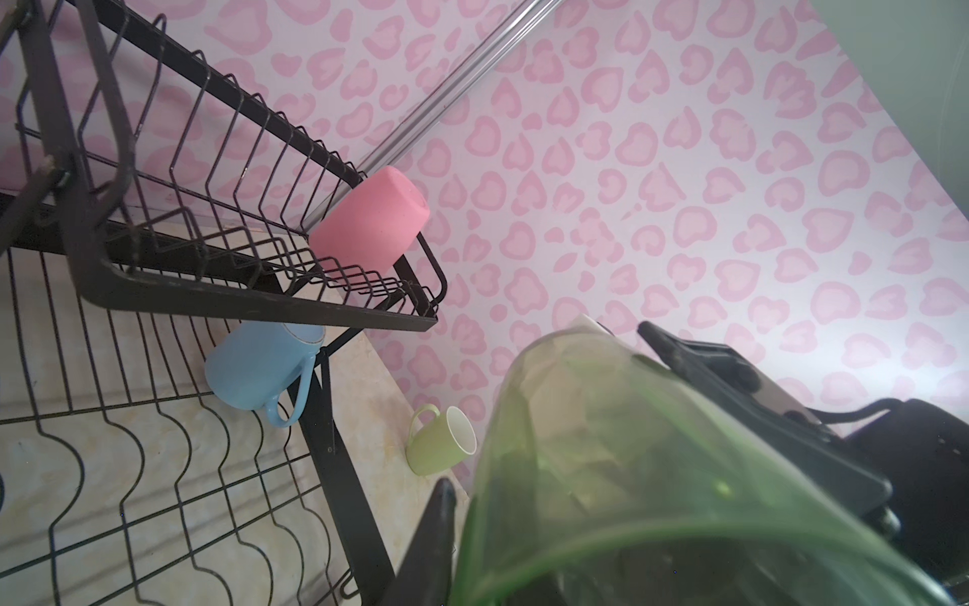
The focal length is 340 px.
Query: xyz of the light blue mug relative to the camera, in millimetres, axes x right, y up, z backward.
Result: (-206, -47, -339)
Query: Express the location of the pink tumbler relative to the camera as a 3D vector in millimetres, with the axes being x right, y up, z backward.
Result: (-96, 62, -312)
